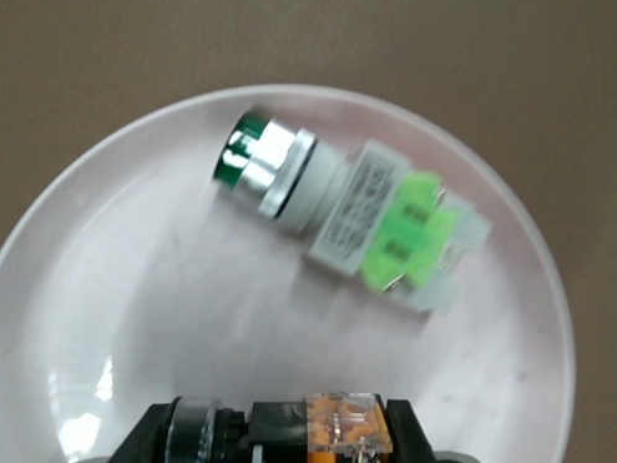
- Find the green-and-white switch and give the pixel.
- <345, 215>
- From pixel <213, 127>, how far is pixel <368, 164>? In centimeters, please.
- They're about 5.0 cm apart.
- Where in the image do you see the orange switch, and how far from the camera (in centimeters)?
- <327, 451>, 11.6 cm
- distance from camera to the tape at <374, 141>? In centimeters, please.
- I can't see the tape here.
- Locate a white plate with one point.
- <82, 307>
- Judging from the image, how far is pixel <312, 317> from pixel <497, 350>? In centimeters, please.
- Somewhere around 6.7 cm.
